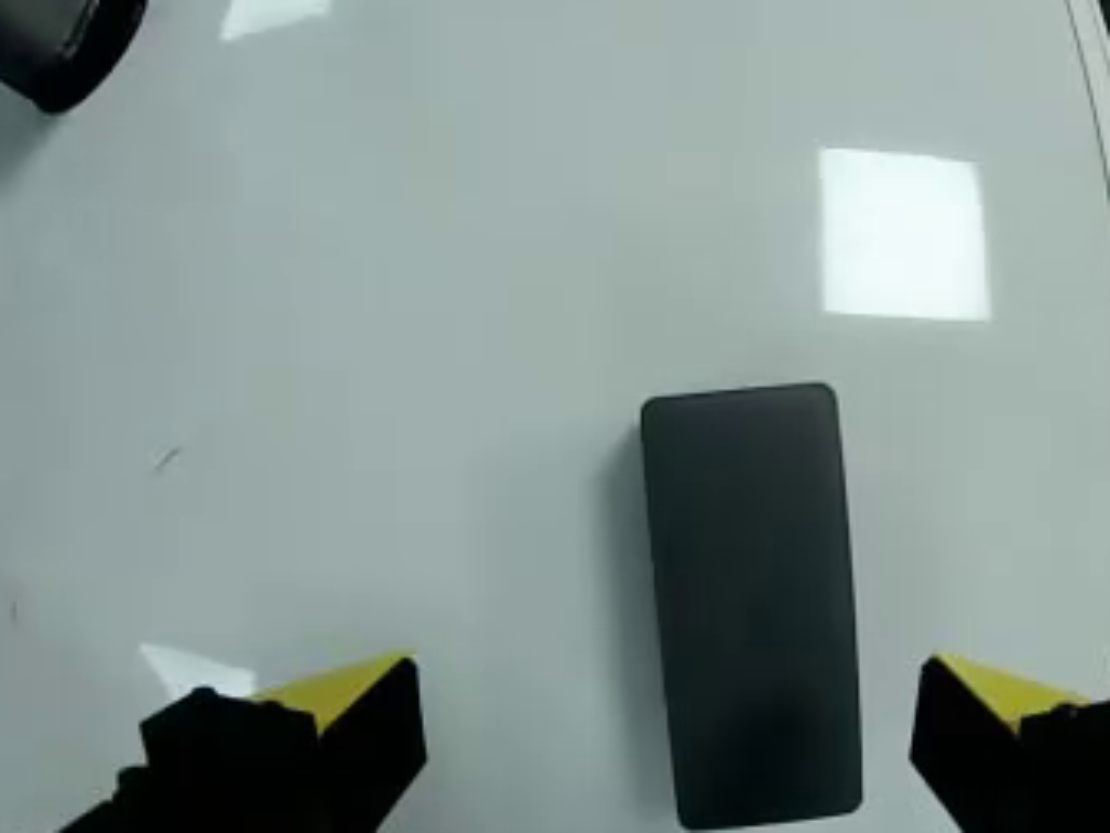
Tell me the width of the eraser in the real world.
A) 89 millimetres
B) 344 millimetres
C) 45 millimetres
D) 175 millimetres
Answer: C)
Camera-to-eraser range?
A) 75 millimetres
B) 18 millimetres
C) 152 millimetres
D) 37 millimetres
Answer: C)
